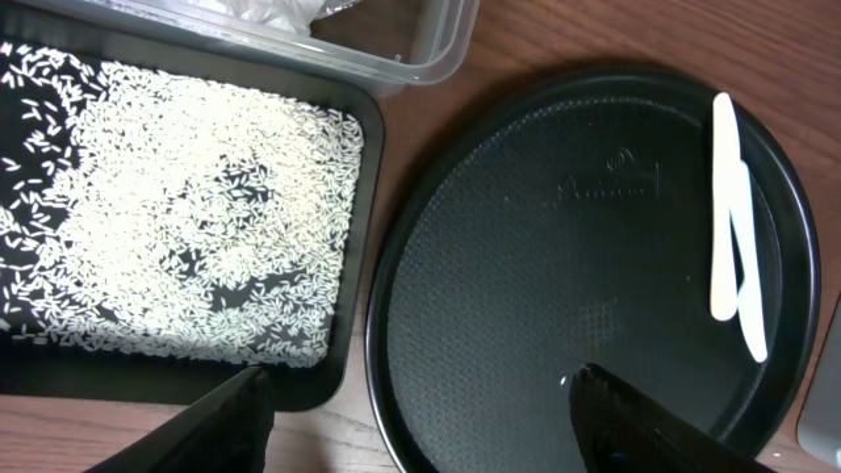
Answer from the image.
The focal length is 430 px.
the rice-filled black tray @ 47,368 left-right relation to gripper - Left.
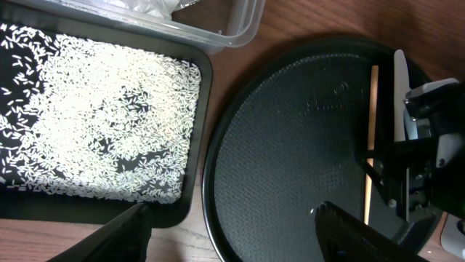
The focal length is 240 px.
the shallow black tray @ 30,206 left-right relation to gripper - Left.
